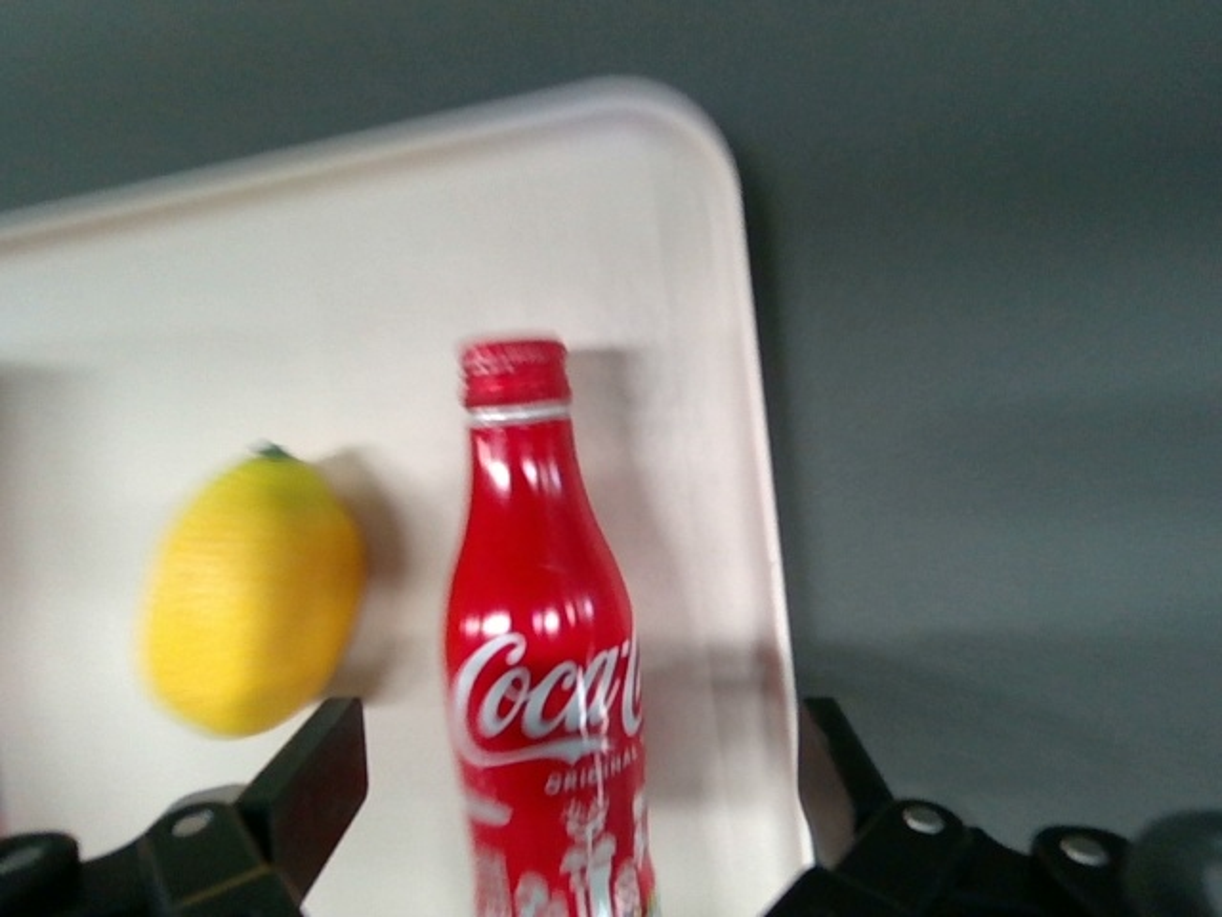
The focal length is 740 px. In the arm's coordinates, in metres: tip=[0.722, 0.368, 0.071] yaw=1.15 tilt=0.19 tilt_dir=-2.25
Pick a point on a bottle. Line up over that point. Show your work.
Bottle: at (541, 639)
Spot straight below the gripper: (601, 664)
Gap right in the picture ≈ -0.014 m
Gap up in the picture ≈ 0.008 m
Picture right, in the arm's axes = (cos(yaw), sin(yaw)) = (cos(1.15), sin(1.15)) = (0.408, 0.913)
Picture up, in the arm's axes = (-sin(yaw), cos(yaw)) = (-0.913, 0.408)
Move = gap right · picture right + gap up · picture up = -0.014 · (0.408, 0.913) + 0.008 · (-0.913, 0.408) = (-0.013, -0.010) m
Target = tip + move = (0.722, 0.368) + (-0.013, -0.010) = (0.709, 0.358) m
Length of the move = √((-0.013)² + (-0.010)²) = 0.016 m
Lined up to begin with (within 0.02 m)? 0.016 < 0.02, so yes
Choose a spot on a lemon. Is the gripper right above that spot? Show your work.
Lemon: at (256, 583)
Spot straight below the gripper: (601, 664)
Gap right in the picture ≈ -0.100 m
Gap up in the picture ≈ 0.015 m
Picture right, in the arm's axes = (cos(yaw), sin(yaw)) = (cos(1.15), sin(1.15)) = (0.408, 0.913)
Picture up, in the arm's axes = (-sin(yaw), cos(yaw)) = (-0.913, 0.408)
Move = gap right · picture right + gap up · picture up = -0.100 · (0.408, 0.913) + 0.015 · (-0.913, 0.408) = (-0.054, -0.085) m
Target = tip + move = (0.722, 0.368) + (-0.054, -0.085) = (0.668, 0.283) m
Length of the move = √((-0.054)² + (-0.085)²) = 0.101 m
Lined up (within 0.02 m)? 0.101 ≥ 0.02, so no
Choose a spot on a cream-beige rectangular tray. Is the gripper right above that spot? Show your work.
Cream-beige rectangular tray: at (291, 297)
Spot straight below the gripper: (601, 664)
Gap right in the picture ≈ -0.125 m
Gap up in the picture ≈ 0.104 m
Picture right, in the arm's axes = (cos(yaw), sin(yaw)) = (cos(1.15), sin(1.15)) = (0.408, 0.913)
Picture up, in the arm's axes = (-sin(yaw), cos(yaw)) = (-0.913, 0.408)
Move = gap right · picture right + gap up · picture up = -0.125 · (0.408, 0.913) + 0.104 · (-0.913, 0.408) = (-0.146, -0.072) m
Target = tip + move = (0.722, 0.368) + (-0.146, -0.072) = (0.576, 0.296) m
Length of the move = √((-0.146)² + (-0.072)²) = 0.163 m
Lined up (within 0.02 m)? 0.163 ≥ 0.02, so no
